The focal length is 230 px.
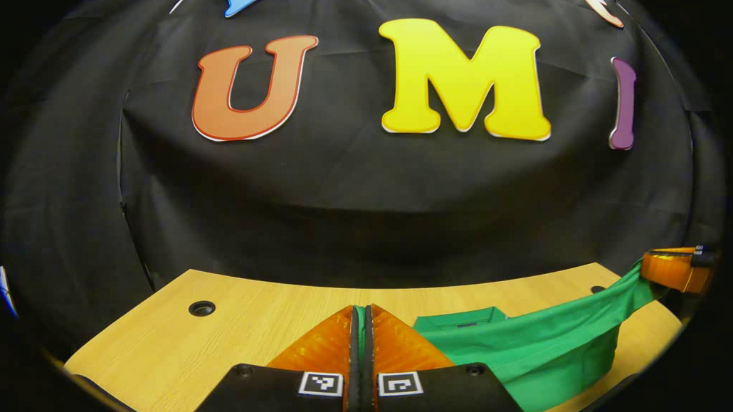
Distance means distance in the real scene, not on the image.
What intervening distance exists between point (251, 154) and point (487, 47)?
0.53m

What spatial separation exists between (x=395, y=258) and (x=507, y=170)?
0.29 m

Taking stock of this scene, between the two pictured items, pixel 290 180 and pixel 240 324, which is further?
pixel 290 180

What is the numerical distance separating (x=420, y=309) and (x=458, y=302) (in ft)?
0.25

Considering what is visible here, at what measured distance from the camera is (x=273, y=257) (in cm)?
46.5

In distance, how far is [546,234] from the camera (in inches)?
15.46

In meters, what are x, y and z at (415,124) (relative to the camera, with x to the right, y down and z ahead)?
(0.084, -0.159, 0.360)

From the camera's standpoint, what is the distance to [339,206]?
41.4cm

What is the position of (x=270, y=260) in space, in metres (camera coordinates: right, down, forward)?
(-0.215, 0.138, 0.468)

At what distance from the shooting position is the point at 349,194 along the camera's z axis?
40.5cm

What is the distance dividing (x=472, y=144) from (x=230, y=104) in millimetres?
495

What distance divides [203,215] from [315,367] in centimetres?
53.9

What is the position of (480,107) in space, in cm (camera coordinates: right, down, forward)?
(20.5, -20.1, 33.8)

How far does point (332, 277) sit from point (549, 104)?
0.62 metres

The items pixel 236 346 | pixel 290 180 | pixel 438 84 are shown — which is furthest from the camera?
pixel 290 180

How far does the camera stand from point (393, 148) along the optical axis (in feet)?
1.24

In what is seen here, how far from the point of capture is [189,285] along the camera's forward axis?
36.1cm

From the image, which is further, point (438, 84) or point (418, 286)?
point (418, 286)

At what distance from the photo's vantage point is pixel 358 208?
1.349 feet

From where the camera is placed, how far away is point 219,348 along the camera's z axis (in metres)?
0.22

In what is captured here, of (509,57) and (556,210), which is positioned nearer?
(509,57)

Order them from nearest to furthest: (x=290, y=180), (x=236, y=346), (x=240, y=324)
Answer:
1. (x=236, y=346)
2. (x=240, y=324)
3. (x=290, y=180)

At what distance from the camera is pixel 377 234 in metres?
0.42
